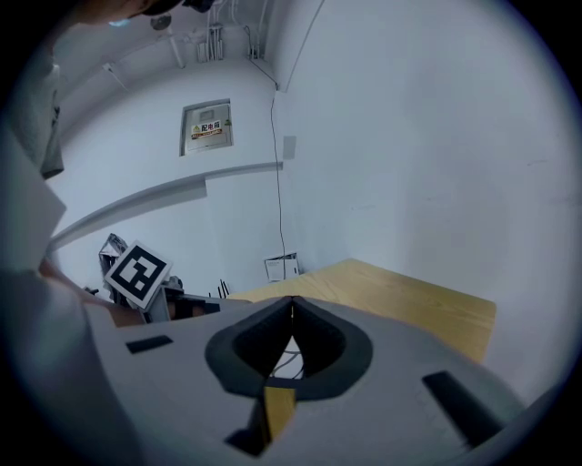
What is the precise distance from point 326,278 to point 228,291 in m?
0.93

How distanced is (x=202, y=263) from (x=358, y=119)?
1.44 m

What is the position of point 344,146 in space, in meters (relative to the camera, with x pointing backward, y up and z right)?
(-0.545, 0.371, 0.234)

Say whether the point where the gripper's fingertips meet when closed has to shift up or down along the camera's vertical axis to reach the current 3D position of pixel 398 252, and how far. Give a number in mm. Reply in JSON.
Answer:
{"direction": "down", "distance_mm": 28}

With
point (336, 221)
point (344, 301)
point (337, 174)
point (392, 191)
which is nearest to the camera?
point (344, 301)

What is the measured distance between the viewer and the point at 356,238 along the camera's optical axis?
0.60 metres

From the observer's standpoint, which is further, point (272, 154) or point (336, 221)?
point (272, 154)

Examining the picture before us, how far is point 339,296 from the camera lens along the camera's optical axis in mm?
377

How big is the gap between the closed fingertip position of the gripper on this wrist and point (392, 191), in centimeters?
47.3

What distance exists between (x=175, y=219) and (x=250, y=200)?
2.322 ft

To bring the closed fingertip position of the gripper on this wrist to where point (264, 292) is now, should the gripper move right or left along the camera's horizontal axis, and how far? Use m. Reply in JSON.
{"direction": "left", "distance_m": 0.099}

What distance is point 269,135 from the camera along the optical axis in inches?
40.76

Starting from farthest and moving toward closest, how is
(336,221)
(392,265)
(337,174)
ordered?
(336,221), (337,174), (392,265)

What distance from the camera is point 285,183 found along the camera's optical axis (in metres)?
1.15

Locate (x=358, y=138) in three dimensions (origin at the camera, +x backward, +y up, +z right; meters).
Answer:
(-0.456, 0.358, 0.263)

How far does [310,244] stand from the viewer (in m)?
1.11

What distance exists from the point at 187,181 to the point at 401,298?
1.47m

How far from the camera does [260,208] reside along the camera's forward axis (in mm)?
1100

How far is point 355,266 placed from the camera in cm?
55.2

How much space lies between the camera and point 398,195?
368 millimetres

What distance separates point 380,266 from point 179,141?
1630mm

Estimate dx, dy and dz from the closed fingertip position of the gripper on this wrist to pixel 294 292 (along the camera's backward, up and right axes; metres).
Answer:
(-0.344, -0.167, 0.013)

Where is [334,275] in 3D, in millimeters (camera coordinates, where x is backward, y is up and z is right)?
(-517, -184, 166)

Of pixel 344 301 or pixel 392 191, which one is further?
pixel 392 191

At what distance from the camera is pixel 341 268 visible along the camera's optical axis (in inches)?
22.38

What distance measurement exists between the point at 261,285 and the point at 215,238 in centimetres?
54.9
